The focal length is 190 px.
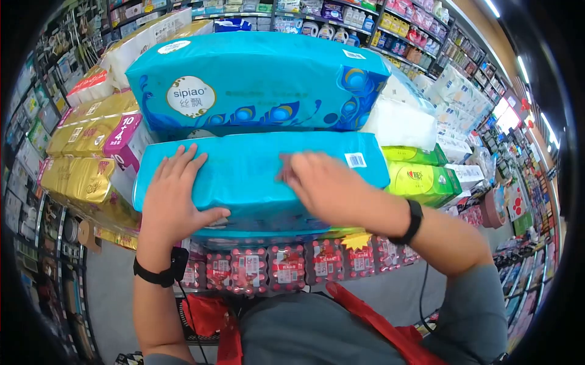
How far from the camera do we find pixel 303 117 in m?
0.374

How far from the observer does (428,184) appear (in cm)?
54.6

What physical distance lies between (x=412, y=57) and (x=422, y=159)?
266.1cm

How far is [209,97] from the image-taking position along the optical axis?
29.9 cm

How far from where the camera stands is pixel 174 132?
428mm

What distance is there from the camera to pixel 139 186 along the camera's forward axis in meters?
0.278

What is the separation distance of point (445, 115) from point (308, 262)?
1132 millimetres

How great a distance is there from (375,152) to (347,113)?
10.8 centimetres

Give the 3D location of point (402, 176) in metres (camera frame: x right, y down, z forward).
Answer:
(0.384, 0.004, 0.539)

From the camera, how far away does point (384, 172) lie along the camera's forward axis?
1.208 ft

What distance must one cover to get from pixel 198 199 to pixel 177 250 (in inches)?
4.39

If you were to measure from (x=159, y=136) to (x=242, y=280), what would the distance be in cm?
69.7

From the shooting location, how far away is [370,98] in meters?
0.337

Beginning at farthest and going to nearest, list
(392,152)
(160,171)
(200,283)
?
1. (200,283)
2. (392,152)
3. (160,171)

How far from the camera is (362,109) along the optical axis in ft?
1.176

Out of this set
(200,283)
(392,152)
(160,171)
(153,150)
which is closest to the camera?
(160,171)

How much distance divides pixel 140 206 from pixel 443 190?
0.937m

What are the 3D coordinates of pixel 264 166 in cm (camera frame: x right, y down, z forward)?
(-4.1, -1.6, 33.2)

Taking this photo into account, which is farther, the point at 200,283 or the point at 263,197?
the point at 200,283

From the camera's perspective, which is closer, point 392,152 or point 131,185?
point 131,185

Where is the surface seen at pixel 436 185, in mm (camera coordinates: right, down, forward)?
(575, 41, 553)

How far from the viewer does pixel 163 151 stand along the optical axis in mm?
321

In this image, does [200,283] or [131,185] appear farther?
[200,283]
